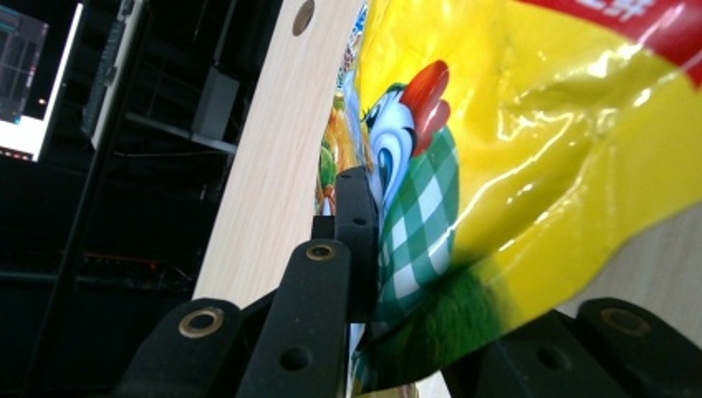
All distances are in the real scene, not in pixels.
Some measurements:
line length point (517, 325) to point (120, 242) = 2.09 m
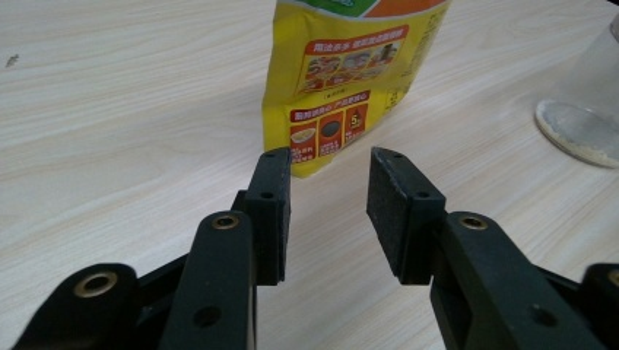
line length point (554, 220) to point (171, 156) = 0.25 m
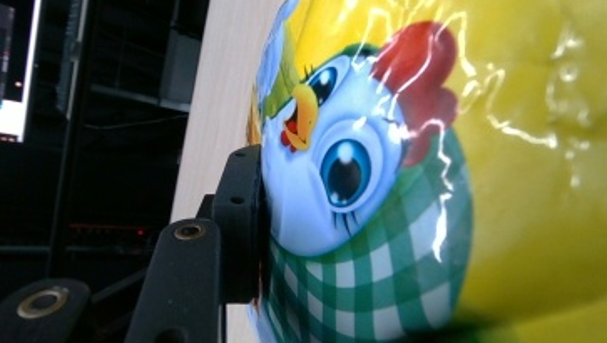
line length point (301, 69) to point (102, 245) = 2.11 m
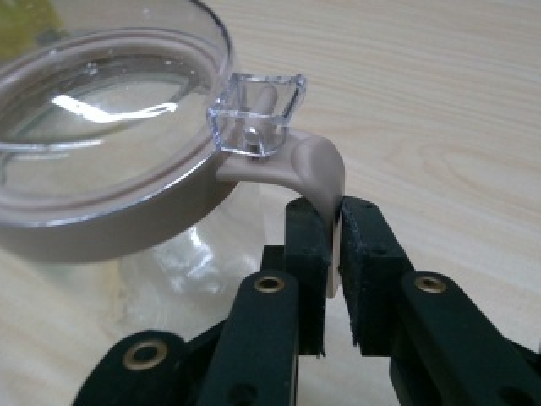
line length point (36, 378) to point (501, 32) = 0.38 m
